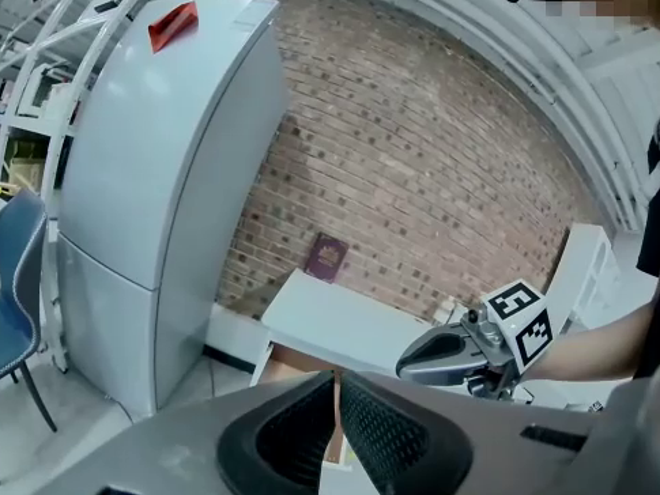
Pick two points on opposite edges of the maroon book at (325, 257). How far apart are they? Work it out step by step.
Real size: about 16.1 cm
Opposite edges: (310, 251), (340, 264)
Size in the image = sqrt((340 - 310)^2 + (264 - 251)^2) = 33 px
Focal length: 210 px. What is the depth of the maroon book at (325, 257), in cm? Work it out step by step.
Distance = focal length * real size / size in the image = 210 * 16.1 / 33 = 102.5 cm
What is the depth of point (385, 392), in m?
0.077
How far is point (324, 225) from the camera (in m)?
1.018
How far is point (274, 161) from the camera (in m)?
0.927
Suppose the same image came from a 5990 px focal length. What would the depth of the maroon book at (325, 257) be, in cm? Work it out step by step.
Distance = focal length * real size / size in the image = 5990 * 16.1 / 33 = 2922.4 cm
